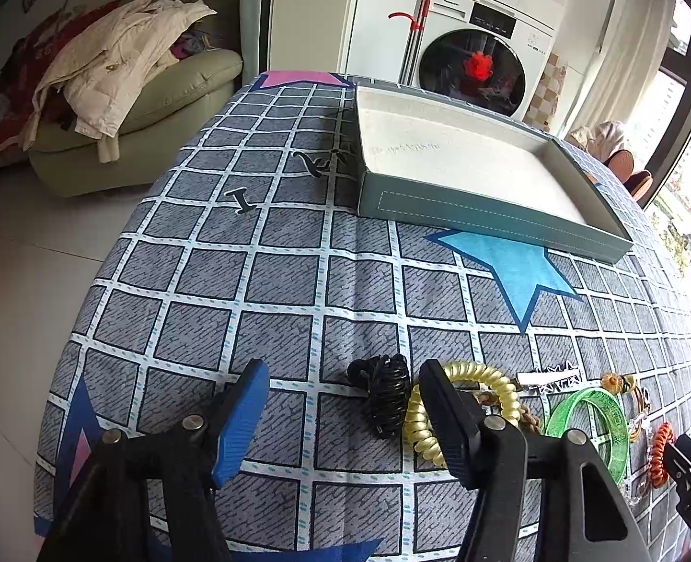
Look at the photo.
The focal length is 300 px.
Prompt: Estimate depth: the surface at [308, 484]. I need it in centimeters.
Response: That's 9.9 centimeters.

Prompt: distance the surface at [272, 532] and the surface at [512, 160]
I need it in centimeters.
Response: Straight line: 39.9 centimeters.

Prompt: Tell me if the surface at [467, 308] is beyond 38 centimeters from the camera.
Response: no

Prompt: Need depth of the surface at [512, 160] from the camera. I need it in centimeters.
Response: Close to 29.6 centimeters.

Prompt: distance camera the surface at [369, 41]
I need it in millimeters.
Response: It's about 961 millimeters away.

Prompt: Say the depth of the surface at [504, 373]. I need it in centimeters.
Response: It's about 13.7 centimeters away.

